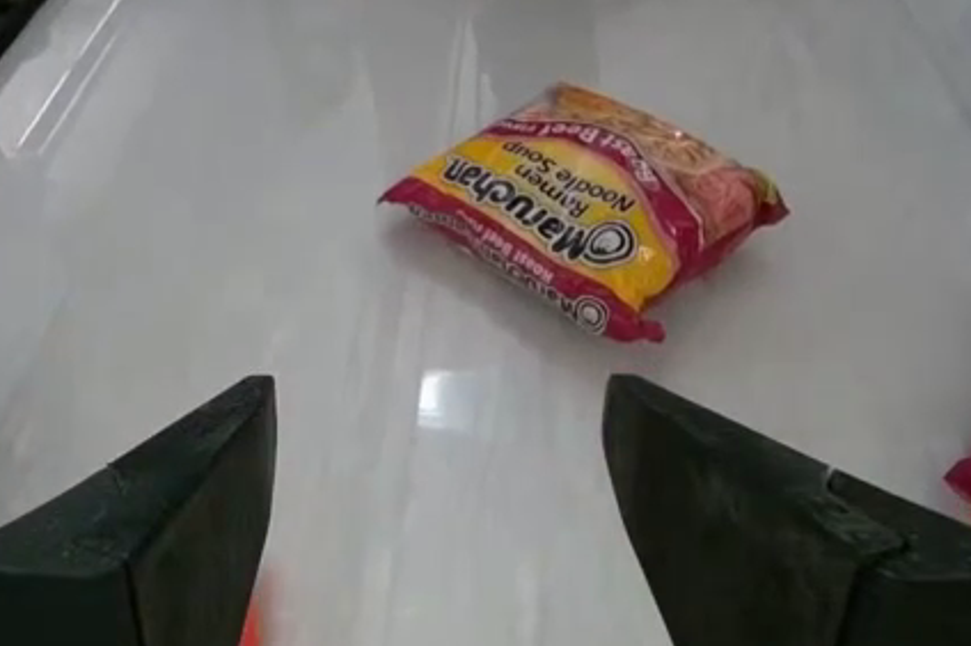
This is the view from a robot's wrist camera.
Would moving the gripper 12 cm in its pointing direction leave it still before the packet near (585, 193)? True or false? True
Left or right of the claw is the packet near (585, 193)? Right
